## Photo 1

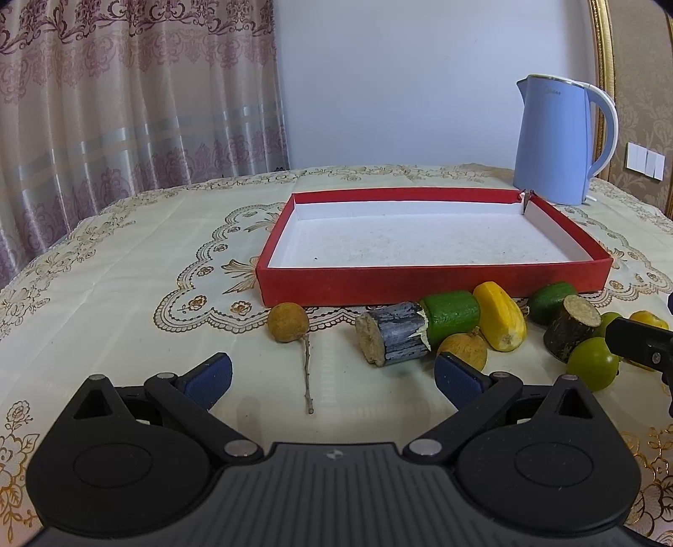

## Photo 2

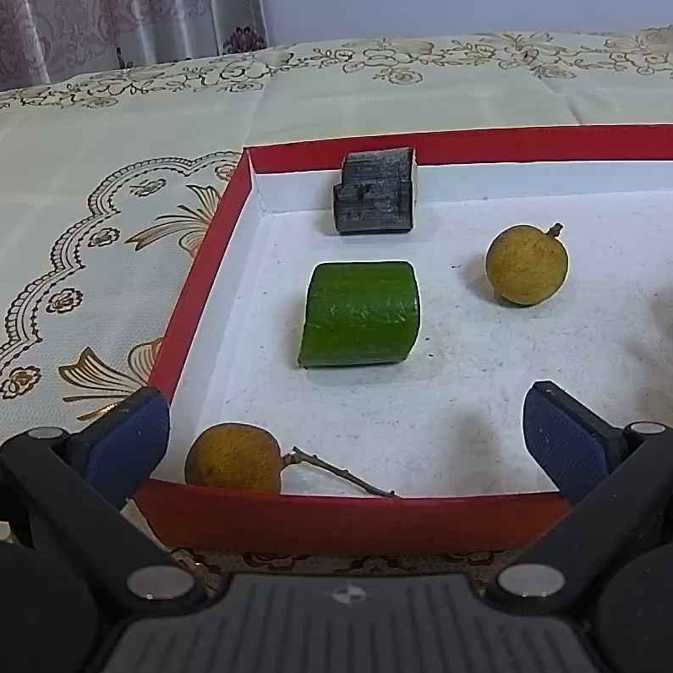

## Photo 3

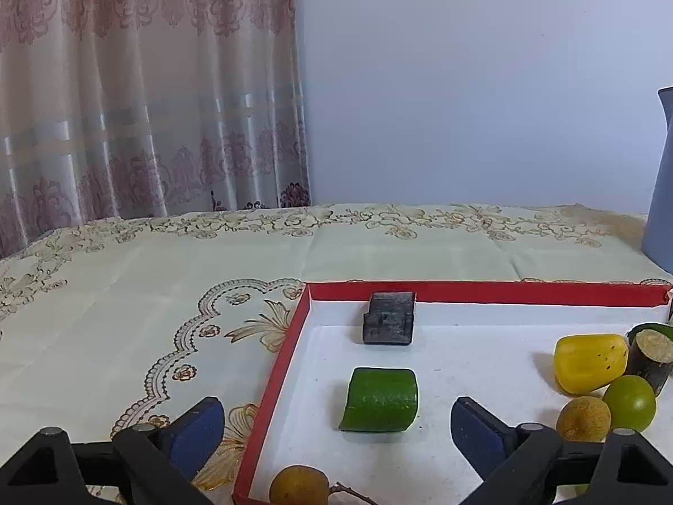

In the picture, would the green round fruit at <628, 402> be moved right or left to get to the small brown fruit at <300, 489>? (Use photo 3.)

Left.

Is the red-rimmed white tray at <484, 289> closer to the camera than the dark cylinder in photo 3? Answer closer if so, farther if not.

Farther.

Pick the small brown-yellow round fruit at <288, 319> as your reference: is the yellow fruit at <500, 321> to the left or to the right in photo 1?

Right.

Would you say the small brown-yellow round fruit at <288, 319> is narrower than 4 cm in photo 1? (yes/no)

Yes.

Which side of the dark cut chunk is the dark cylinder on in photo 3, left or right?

Right.

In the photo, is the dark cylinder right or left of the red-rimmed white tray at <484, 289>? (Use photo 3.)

Right.

